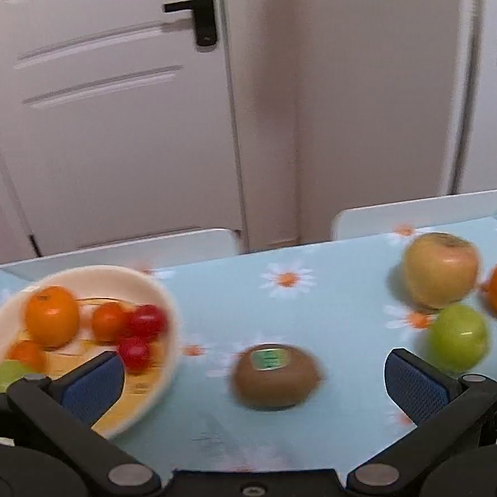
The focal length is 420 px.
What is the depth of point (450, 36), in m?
0.41
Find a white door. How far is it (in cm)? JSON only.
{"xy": [103, 68], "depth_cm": 105.2}
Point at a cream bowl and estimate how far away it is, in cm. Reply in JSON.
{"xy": [159, 298], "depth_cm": 35.3}
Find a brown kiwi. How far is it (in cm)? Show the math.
Pixel: (277, 375)
Edges: (229, 377), (323, 377)
Size in the image = 323 - 229 = 94 px
Actual size ≈ 6.8 cm
Distance = focal length * actual size / size in the image = 420 * 6.8 / 94 = 30.4 cm
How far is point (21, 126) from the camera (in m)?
1.10
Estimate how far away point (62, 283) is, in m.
0.38
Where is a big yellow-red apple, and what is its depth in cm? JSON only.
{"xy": [442, 270], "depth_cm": 32.4}
